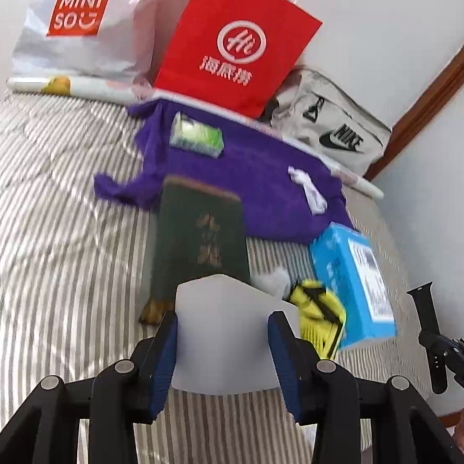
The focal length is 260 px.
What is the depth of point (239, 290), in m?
0.119
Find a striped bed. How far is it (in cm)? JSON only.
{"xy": [20, 255], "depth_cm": 17.5}
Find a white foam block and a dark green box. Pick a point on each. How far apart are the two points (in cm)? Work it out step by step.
White foam block: at (224, 338), depth ≈ 10.7 cm
Dark green box: at (201, 238), depth ≈ 19.5 cm
Offset across the image ≈ 5.1 cm
Depth offset = 19.5 − 10.7 = 8.8 cm
Straight-line distance = √(offset across the image² + depth offset²) = √(5.1² + 8.8²) = 10.2 cm
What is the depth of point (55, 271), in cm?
18.7
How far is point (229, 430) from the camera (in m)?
0.183
